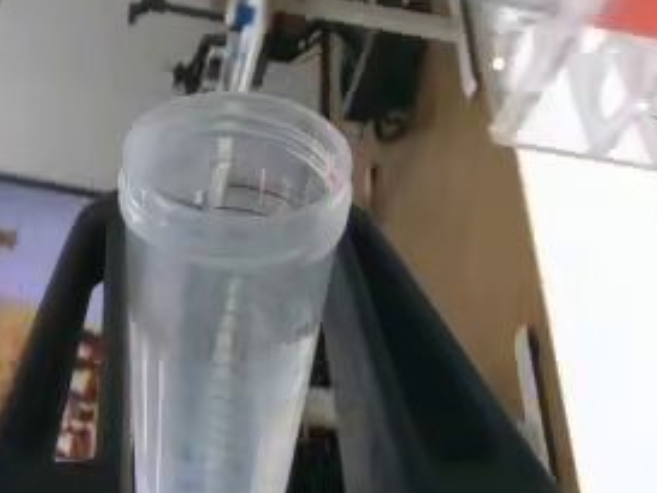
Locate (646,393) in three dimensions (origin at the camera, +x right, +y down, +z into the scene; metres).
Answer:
(0.117, 0.056, 0.326)

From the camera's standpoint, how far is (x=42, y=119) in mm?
3708

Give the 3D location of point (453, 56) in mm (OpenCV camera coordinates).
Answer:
(410, -650, 2814)

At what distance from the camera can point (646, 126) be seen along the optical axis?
12.61 inches

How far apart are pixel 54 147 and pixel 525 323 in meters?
2.488

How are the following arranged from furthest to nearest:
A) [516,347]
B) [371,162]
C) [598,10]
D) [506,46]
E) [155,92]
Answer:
[155,92] > [371,162] > [516,347] > [506,46] > [598,10]

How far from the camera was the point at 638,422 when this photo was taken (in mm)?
328

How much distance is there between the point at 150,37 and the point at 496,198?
2676mm

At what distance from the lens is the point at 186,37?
432.6 centimetres

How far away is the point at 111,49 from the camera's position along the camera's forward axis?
4.137 meters

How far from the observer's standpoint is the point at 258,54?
2.369 metres

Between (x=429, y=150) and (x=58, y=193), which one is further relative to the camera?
(x=58, y=193)

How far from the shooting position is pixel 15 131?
3.611 metres

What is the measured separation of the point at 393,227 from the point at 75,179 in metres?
1.492

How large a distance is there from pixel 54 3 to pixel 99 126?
108.3 cm

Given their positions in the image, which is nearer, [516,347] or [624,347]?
[624,347]

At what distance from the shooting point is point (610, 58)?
33.5 centimetres
